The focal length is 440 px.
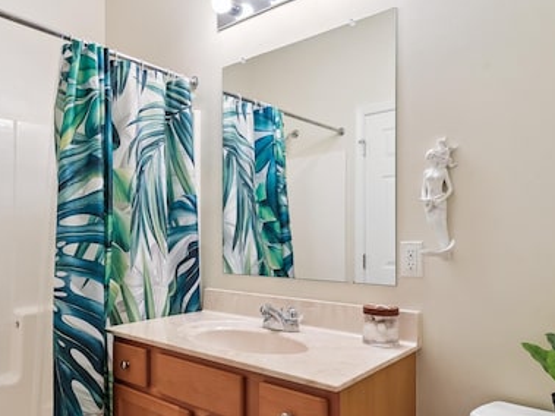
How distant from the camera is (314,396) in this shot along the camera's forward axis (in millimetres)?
1125

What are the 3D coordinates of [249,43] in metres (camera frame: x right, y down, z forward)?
(-0.13, -0.71, 1.98)

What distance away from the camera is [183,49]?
2213 mm

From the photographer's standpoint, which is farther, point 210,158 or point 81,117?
point 210,158

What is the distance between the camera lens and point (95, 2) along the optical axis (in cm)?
254

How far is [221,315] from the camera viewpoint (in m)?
1.94

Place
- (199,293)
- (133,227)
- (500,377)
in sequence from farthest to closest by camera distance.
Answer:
(199,293)
(133,227)
(500,377)

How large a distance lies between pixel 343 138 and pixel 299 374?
906 millimetres

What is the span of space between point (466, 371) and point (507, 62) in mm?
909

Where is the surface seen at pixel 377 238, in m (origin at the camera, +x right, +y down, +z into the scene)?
(0.33, 0.11, 1.61)

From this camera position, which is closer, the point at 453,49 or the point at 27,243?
the point at 453,49

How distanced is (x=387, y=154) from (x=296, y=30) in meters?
0.65

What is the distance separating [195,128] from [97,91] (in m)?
0.55

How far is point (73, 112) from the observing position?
1587mm

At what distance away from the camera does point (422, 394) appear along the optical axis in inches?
57.9

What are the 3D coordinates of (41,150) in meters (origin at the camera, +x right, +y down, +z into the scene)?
(-1.23, -0.31, 2.15)

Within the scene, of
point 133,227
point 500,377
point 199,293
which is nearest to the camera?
point 500,377

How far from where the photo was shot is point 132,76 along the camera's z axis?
1.79 meters

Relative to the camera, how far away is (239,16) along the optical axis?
1.98m

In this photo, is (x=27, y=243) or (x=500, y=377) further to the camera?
(x=27, y=243)

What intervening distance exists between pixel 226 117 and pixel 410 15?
824 millimetres

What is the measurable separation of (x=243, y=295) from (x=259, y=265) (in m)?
0.15

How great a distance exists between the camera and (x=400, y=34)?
161cm
